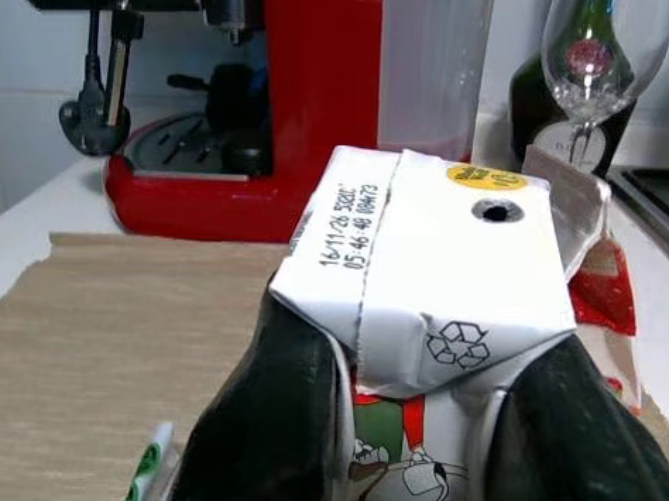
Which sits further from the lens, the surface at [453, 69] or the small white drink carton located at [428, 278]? the surface at [453, 69]
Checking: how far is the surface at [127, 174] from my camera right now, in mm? 390 millimeters
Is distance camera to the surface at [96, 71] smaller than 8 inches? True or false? false
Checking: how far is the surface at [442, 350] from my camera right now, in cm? 6.8 centimeters
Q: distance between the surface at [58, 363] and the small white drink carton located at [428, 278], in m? 0.243 meters
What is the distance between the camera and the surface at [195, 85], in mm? 511 millimeters
